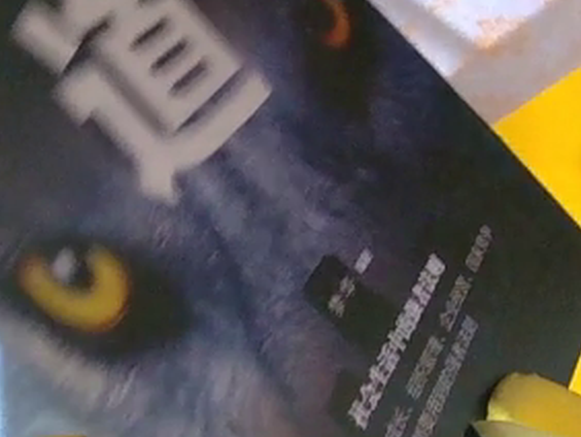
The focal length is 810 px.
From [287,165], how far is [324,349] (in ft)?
0.122

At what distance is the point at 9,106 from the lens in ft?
0.428

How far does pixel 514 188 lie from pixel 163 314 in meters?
0.111

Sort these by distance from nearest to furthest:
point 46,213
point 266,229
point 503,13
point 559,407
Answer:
1. point 46,213
2. point 266,229
3. point 559,407
4. point 503,13

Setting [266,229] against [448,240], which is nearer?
[266,229]

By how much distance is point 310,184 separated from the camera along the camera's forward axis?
0.540ft

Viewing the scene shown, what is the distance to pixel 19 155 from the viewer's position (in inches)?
5.04

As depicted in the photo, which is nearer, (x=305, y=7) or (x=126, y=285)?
(x=126, y=285)

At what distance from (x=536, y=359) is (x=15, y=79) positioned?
0.423ft

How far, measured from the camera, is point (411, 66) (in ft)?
0.660

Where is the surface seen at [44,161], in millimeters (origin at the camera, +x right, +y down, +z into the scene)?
(-40, -9, 130)

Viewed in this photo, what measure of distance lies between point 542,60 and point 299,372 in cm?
62.2

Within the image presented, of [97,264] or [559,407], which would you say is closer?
[97,264]

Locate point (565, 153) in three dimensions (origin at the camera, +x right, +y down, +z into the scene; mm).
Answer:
(159, -38, 469)

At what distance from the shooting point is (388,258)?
171mm

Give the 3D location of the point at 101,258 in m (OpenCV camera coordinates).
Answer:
(-0.030, 0.006, 0.130)

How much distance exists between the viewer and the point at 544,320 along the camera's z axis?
196 millimetres

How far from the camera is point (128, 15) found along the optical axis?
5.98 inches

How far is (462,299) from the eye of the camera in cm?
18.1

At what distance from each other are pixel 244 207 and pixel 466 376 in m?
0.061

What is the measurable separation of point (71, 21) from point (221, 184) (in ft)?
0.132

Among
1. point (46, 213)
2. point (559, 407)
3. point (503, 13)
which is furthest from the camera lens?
point (503, 13)

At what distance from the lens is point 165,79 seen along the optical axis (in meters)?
0.152
